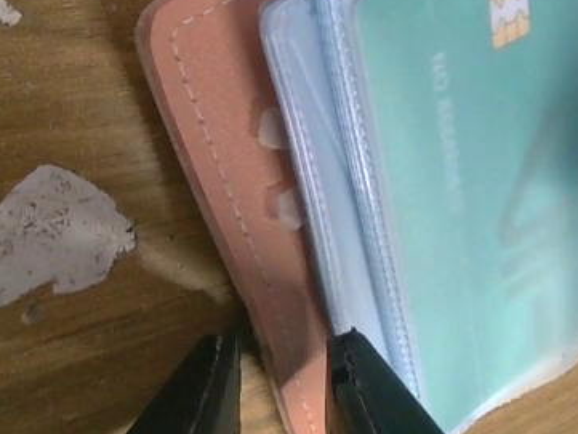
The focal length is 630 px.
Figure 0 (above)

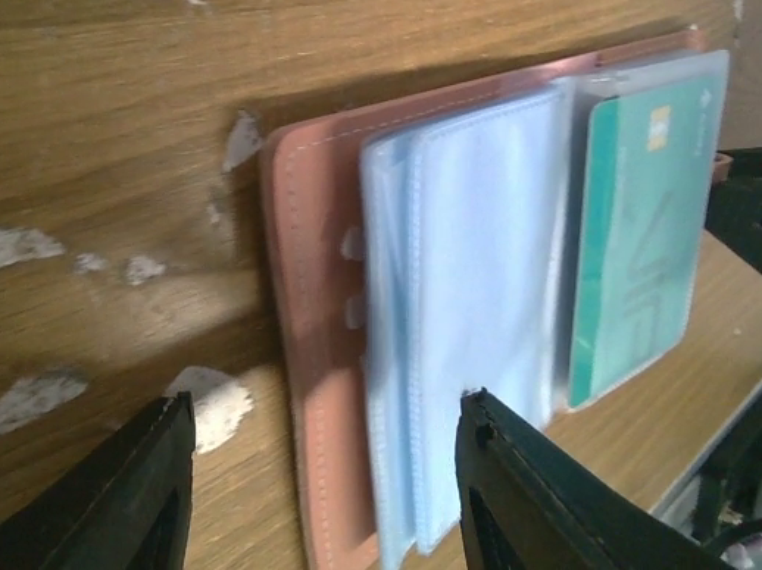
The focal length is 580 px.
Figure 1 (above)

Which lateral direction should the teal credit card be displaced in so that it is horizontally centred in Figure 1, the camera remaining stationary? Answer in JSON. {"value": "left"}
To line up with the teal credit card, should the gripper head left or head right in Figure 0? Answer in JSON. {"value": "right"}
